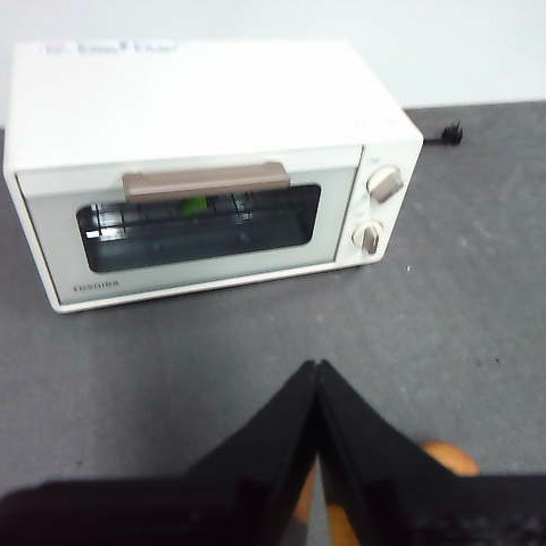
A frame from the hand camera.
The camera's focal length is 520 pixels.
(1) Does the oven measure less than 30 inches from side to side? True or false?
Solution: true
(2) What is the direct line distance between the eggplant at column 195, row 207 and the oven at column 205, row 113?
Solution: 3.4 inches
